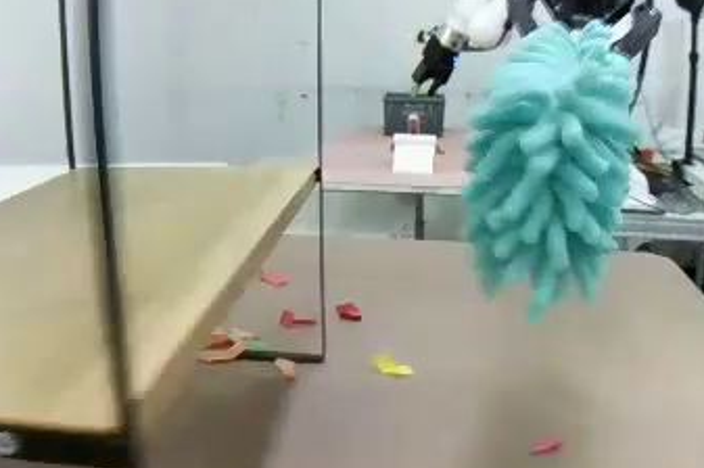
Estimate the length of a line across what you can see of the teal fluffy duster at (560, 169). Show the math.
Real span: about 6.1 cm
Edges: (470, 159), (628, 178)
Span in pixels = sqrt((628 - 470)^2 + (178 - 159)^2) = 159 px
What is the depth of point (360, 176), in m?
1.809
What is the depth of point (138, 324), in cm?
27.3
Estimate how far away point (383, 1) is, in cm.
314.1
